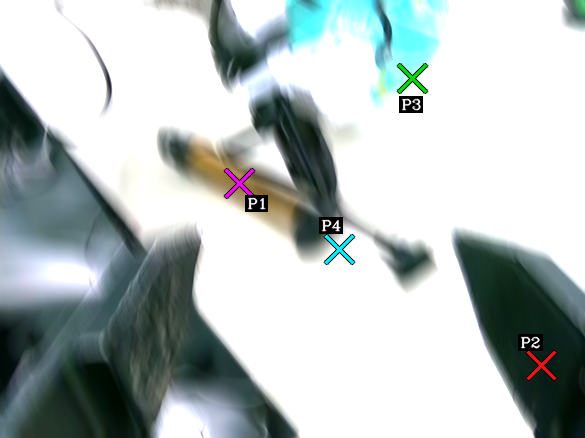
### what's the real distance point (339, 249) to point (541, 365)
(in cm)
21.0

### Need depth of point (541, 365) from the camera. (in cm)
6.6

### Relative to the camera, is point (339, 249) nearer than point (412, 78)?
Yes.

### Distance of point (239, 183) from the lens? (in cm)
29.8

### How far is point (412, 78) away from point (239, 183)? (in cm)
18.6

